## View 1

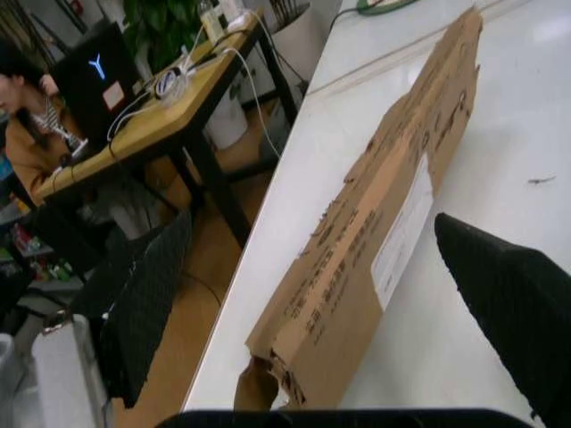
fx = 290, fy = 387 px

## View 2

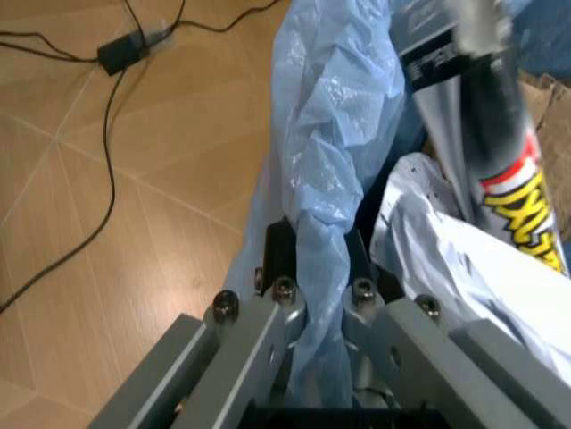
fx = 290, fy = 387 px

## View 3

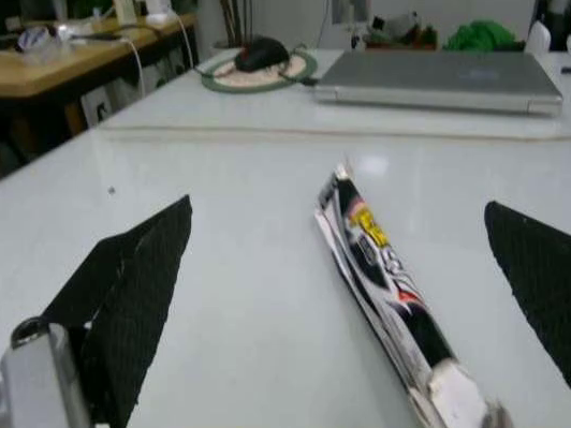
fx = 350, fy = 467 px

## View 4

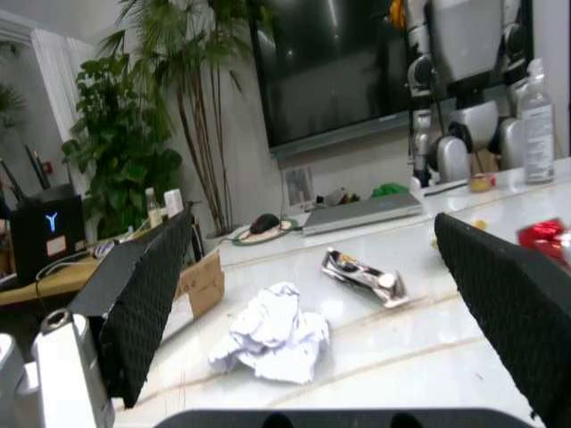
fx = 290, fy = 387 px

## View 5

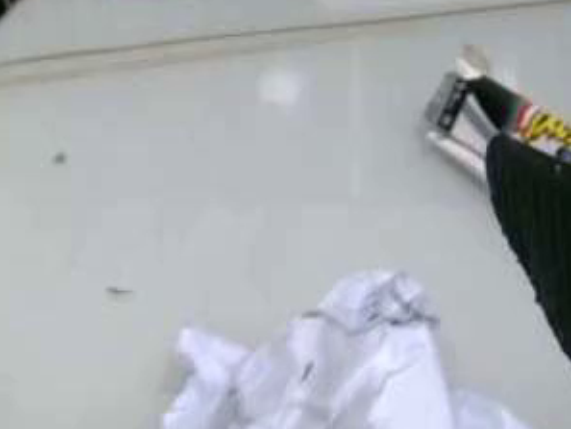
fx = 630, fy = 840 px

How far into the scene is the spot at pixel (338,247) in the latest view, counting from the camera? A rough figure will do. 308 millimeters
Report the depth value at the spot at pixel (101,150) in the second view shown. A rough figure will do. 725 millimeters
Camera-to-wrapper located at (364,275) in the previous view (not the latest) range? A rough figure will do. 425 millimeters
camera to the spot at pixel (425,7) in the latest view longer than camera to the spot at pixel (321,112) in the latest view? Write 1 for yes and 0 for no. 1
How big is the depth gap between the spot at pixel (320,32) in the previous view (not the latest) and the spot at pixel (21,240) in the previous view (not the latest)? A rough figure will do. 1043 millimeters
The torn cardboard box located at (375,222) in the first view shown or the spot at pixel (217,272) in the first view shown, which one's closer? the torn cardboard box located at (375,222) in the first view shown
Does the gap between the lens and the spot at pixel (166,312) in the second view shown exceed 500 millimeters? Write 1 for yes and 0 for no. 1
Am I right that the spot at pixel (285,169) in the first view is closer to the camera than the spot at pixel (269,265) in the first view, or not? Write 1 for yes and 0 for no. 0
